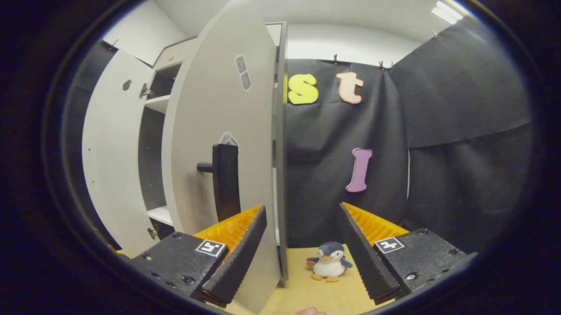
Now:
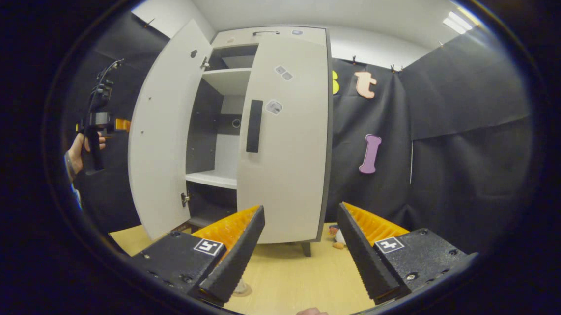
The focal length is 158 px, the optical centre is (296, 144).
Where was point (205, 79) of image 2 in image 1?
[152, 108]
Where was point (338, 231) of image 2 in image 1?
[317, 262]
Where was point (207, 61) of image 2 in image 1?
[148, 88]
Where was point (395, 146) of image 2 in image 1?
[388, 157]
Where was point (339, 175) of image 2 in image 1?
[323, 197]
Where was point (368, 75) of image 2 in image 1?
[352, 76]
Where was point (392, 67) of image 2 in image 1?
[380, 64]
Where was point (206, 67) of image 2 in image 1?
[148, 95]
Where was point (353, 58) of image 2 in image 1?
[335, 57]
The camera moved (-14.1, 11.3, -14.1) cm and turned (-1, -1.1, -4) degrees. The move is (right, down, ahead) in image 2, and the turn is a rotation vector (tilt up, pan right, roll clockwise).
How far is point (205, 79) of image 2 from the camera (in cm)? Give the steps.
Match in image 1: (152, 108)
Lens distortion: too large to triangulate
Estimated depth ~ 53.4 cm
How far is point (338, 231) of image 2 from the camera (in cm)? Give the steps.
Match in image 1: (317, 262)
Lens distortion: too large to triangulate
Estimated depth ~ 61.9 cm
